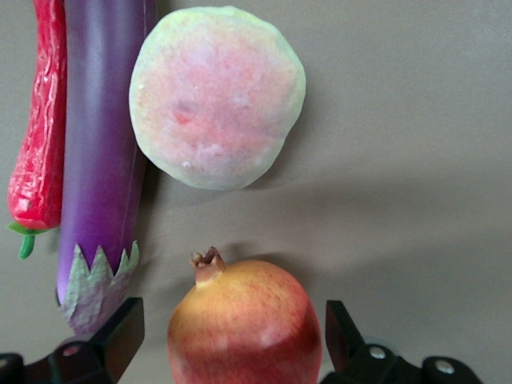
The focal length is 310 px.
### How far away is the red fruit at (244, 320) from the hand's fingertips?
Roughly 1.4 in.

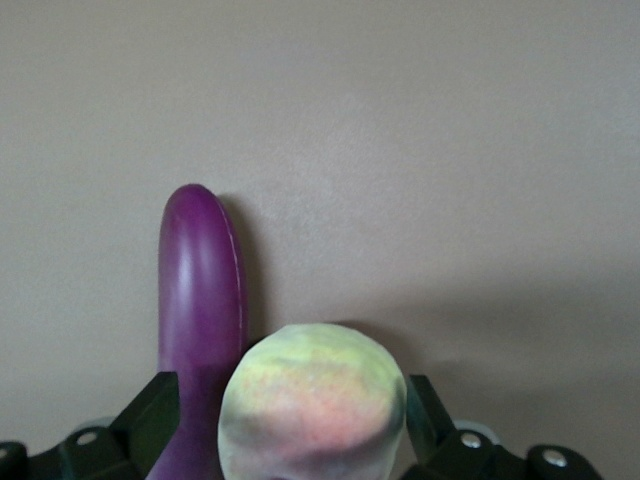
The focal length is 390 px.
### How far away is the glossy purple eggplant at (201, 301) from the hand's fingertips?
Roughly 2.1 in.

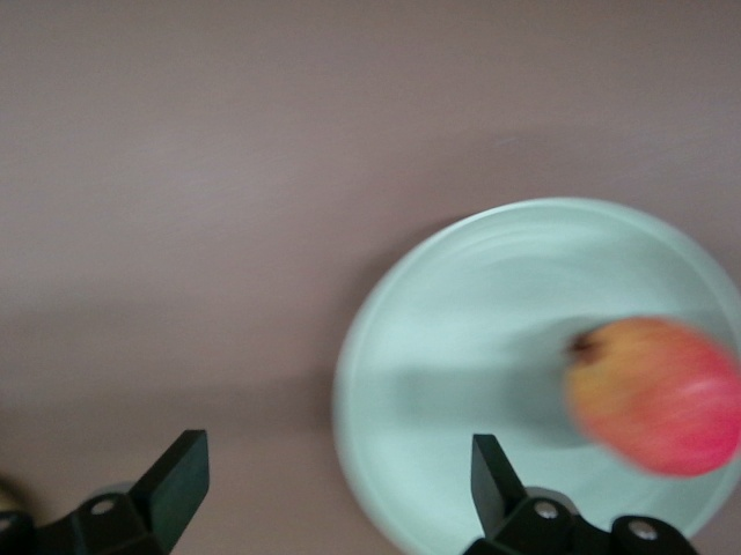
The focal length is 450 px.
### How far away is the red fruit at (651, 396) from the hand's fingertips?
Roughly 5.5 in.

